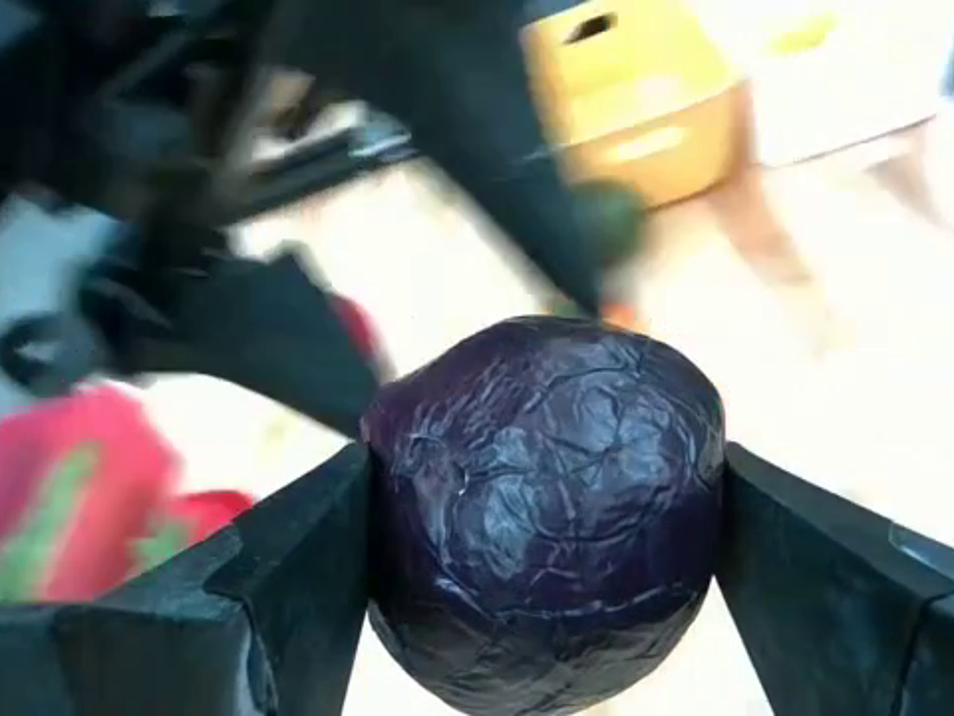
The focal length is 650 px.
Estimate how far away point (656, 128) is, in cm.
40.0
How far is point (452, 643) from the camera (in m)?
0.09
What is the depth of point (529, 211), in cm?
11.6
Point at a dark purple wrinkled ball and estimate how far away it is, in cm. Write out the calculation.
Pixel: (543, 440)
Opposite edges: (374, 516), (718, 516)
Span in the image = 718 - 374 = 344 px
Real span ~ 4.9 cm
Depth = focal length * real span / span in the image = 650 * 4.9 / 344 = 9.3 cm
